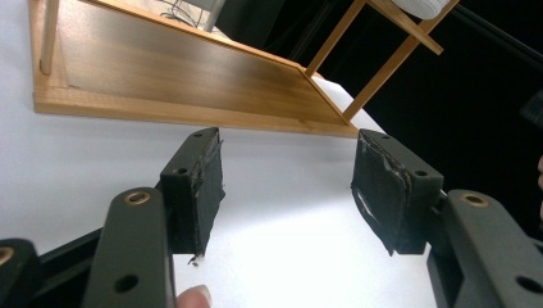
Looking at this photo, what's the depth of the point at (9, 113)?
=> Looks like 18.6 cm.
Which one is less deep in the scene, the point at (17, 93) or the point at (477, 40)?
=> The point at (17, 93), by the look of it.
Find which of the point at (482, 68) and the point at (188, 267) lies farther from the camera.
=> It would be the point at (482, 68).
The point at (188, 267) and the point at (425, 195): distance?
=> Estimated: 15.3 cm.
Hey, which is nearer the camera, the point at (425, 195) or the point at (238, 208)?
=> It's the point at (425, 195).
